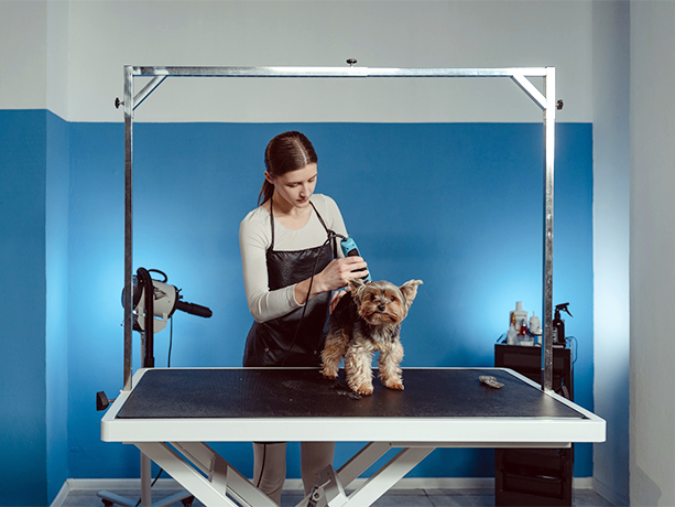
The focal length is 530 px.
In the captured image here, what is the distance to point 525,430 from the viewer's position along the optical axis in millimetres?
1322

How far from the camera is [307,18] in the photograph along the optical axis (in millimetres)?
3098

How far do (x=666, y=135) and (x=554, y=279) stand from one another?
1.03 meters

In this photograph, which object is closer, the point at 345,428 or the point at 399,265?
the point at 345,428

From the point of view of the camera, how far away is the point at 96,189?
3.04 metres

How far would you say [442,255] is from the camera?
3117mm

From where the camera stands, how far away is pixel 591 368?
3.14 meters

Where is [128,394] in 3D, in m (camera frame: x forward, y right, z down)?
(1.56, -0.61, 0.41)

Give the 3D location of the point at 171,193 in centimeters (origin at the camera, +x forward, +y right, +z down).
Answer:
(306, -95, -34)

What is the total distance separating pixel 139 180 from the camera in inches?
120

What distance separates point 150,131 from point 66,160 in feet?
1.60

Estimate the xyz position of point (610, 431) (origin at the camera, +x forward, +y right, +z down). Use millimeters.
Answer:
(3003, 1540, 1003)

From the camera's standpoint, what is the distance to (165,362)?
10.0ft

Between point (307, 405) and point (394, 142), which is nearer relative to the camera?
point (307, 405)

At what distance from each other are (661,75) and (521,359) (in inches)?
58.4

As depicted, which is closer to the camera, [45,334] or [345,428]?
[345,428]

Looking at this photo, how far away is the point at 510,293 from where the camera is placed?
3.13m

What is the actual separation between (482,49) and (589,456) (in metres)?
2.50

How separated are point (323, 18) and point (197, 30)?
728 millimetres

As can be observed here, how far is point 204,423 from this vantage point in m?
1.30

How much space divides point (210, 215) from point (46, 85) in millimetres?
1054
